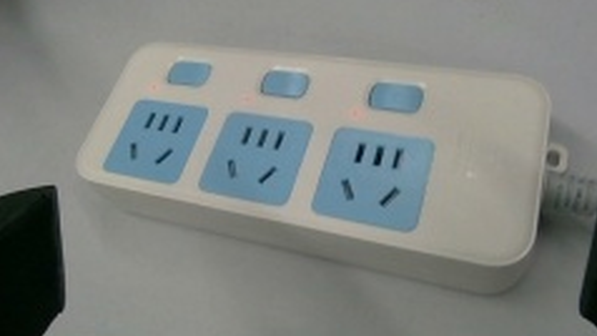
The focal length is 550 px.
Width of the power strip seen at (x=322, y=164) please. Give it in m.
approximately 0.074 metres

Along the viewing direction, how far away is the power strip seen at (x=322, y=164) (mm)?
approximately 185 millimetres

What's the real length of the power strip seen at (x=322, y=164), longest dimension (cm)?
approximately 16.5 centimetres

